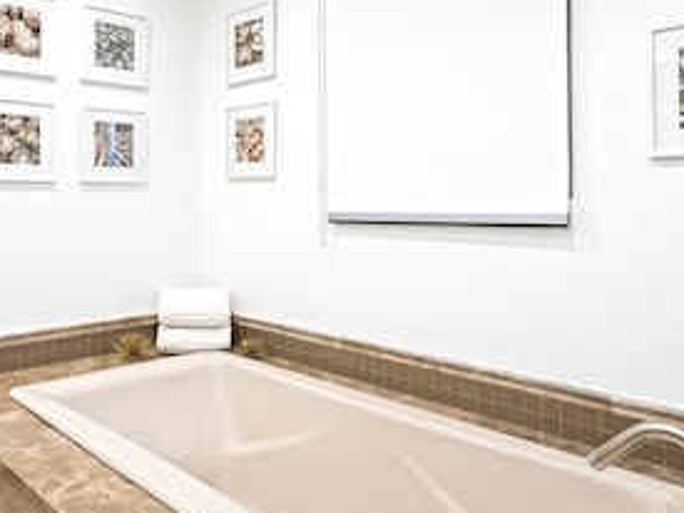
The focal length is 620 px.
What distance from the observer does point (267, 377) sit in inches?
93.0

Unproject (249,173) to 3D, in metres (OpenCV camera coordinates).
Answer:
(-0.42, -0.38, 2.67)

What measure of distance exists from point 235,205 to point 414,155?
0.98 meters

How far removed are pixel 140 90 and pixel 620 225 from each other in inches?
76.6

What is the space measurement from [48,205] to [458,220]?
1595 millimetres

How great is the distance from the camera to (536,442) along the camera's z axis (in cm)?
186

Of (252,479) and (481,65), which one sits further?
(252,479)

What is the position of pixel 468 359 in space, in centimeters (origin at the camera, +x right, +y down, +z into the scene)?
(36, 30, 208)

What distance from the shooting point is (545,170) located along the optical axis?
72.4 inches

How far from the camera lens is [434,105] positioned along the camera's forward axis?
2053mm

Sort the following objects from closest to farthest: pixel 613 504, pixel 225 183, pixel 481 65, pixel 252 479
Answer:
pixel 613 504
pixel 481 65
pixel 252 479
pixel 225 183

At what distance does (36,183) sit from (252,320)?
1086mm

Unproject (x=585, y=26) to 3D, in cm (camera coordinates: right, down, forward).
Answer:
(63, -63, 174)

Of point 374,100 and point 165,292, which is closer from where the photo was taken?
point 374,100

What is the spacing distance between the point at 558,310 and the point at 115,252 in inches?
69.2

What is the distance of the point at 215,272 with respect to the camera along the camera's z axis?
115 inches

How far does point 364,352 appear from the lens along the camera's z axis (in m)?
2.32

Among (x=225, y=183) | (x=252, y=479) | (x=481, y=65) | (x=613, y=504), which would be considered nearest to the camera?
(x=613, y=504)

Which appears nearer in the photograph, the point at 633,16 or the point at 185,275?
the point at 633,16

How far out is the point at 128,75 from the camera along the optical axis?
8.43ft

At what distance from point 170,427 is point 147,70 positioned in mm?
1529

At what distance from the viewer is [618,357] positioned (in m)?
1.79

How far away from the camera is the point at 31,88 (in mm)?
2246
